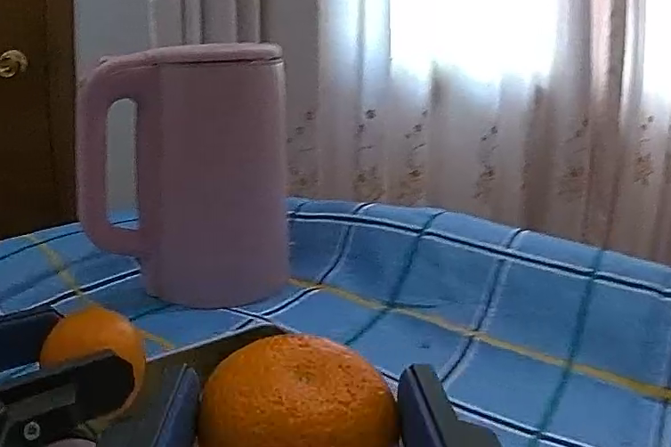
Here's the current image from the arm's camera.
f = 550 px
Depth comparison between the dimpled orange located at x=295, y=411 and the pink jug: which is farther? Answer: The pink jug sits farther back.
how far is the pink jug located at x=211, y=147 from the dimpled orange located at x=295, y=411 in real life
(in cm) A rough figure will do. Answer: 34 centimeters or so.
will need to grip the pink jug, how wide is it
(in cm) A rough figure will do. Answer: 17 centimeters
